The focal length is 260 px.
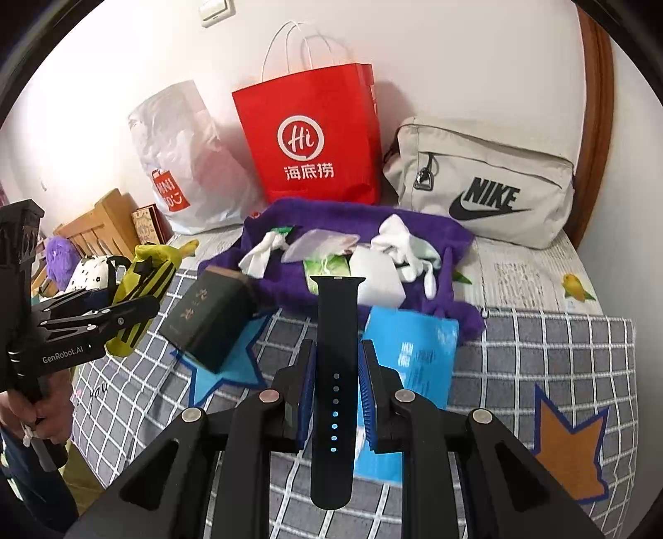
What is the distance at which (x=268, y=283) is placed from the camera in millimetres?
317

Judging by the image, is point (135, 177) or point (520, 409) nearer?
point (520, 409)

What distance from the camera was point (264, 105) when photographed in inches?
13.59

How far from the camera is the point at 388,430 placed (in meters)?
0.065

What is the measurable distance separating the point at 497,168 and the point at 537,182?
76 mm

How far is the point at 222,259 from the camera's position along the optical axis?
1.212ft

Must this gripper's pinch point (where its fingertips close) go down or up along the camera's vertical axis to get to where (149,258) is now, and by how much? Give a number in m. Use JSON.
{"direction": "up", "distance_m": 0.058}

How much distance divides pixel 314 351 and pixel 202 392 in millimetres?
239

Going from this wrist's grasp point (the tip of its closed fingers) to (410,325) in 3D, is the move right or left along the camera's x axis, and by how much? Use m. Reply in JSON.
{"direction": "right", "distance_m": 0.066}

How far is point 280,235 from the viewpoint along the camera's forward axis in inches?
15.61

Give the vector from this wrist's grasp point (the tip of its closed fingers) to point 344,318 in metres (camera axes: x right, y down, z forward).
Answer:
(0.003, -0.018, 0.000)

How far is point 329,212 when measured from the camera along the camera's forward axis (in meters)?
0.447

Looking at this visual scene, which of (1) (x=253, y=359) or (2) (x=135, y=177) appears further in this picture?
(2) (x=135, y=177)

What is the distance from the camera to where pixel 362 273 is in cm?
29.6

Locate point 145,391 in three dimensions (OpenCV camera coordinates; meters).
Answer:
(-0.268, 0.153, 0.259)

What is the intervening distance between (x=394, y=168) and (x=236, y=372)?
40.2 cm

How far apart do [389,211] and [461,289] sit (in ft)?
0.572

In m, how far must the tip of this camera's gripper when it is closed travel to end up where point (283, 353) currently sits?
0.178

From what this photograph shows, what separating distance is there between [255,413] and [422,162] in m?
0.413

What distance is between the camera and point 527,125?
0.342 meters

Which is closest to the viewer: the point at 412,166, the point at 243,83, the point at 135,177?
the point at 412,166

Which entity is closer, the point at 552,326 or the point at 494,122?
the point at 552,326

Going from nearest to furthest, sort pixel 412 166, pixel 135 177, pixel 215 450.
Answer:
pixel 215 450 < pixel 412 166 < pixel 135 177

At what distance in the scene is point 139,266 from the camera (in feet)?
0.605

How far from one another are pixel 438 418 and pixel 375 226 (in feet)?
1.257

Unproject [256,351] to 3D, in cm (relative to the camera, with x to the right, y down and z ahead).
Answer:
(-9.8, 8.5, 29.3)

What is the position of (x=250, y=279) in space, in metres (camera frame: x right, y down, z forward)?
(-0.111, -0.003, 0.315)
